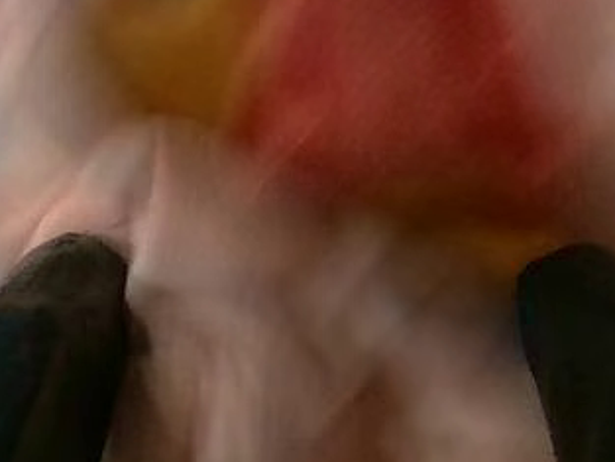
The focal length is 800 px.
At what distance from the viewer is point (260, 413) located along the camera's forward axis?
0.293 feet

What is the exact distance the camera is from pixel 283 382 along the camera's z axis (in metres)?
0.09

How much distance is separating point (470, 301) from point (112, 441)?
44mm

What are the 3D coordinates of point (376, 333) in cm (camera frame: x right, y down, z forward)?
(0.8, 1.2, 9.4)

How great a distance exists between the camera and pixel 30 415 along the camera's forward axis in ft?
0.21

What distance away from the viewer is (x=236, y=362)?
0.290 ft

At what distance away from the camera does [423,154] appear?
9.1cm

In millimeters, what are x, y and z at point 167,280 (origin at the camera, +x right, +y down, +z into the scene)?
(-16, 5, 88)

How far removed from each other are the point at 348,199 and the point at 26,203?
4.3 cm

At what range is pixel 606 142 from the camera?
0.312ft

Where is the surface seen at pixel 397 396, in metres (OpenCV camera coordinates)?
(0.011, 0.020, 0.097)

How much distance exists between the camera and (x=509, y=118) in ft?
0.30

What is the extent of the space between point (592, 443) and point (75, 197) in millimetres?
65

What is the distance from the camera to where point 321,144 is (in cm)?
9.1

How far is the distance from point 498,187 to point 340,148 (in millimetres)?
19

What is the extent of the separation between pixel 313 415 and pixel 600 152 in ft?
0.15

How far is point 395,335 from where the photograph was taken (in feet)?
0.31
